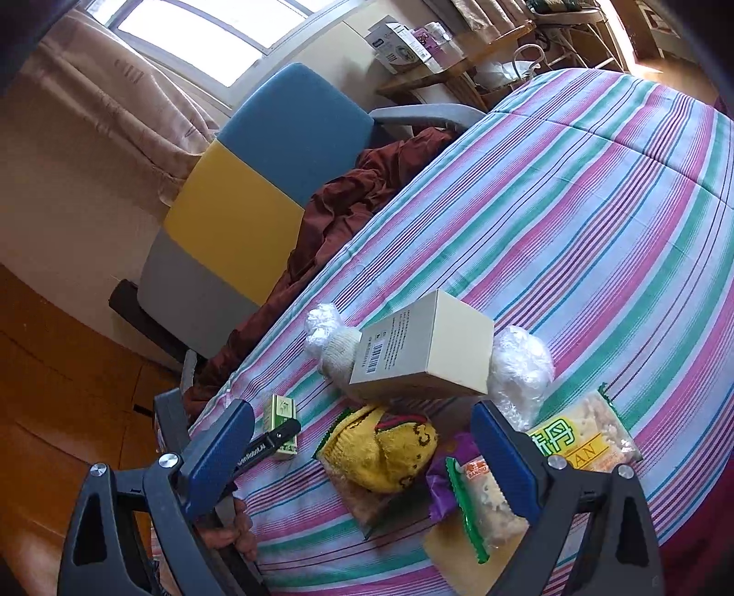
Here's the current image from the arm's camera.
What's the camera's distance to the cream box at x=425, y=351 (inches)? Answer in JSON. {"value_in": 5.9}
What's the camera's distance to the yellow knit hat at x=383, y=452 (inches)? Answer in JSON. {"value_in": 6.7}
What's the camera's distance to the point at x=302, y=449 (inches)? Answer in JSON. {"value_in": 11.3}
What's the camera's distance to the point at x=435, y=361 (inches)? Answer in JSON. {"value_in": 5.7}
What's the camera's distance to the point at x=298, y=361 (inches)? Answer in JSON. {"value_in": 14.6}
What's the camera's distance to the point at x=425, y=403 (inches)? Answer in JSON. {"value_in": 8.6}
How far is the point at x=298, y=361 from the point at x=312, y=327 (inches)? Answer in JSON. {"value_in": 3.0}
